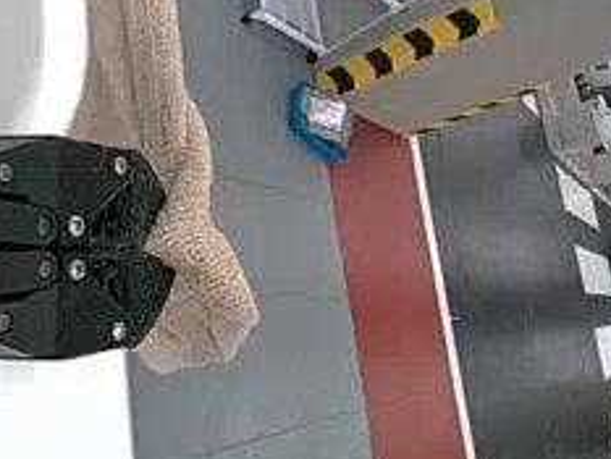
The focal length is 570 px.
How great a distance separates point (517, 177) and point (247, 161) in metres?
3.591

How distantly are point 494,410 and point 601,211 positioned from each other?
642.0 centimetres

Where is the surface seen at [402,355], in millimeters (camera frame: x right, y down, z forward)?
(439, 566, 2516)

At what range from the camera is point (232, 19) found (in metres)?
2.142

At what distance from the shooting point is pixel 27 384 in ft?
1.472

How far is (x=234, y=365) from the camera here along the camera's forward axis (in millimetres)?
1714

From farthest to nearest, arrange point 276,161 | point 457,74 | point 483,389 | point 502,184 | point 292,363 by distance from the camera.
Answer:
point 502,184 → point 483,389 → point 457,74 → point 276,161 → point 292,363

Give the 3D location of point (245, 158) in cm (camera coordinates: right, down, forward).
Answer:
(-20.1, -24.2, 200.1)

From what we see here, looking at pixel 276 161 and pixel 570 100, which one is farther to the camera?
pixel 570 100

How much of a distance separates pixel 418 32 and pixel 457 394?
178.1cm

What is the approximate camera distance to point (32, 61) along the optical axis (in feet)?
1.734

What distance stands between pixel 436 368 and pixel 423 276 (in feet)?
1.528

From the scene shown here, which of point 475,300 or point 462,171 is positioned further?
point 462,171

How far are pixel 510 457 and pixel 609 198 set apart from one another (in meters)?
7.650

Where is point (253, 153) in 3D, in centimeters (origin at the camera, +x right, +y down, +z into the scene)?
(-17.8, -26.6, 204.2)

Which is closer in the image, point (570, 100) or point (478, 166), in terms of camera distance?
point (478, 166)

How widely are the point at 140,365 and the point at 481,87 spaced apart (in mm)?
1948

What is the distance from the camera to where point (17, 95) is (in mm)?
508

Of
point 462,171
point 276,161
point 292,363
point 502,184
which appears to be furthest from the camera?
point 502,184

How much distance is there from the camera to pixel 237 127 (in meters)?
2.009

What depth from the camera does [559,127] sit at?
21.709 feet

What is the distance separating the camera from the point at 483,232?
3.802 m

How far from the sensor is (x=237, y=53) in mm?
2118
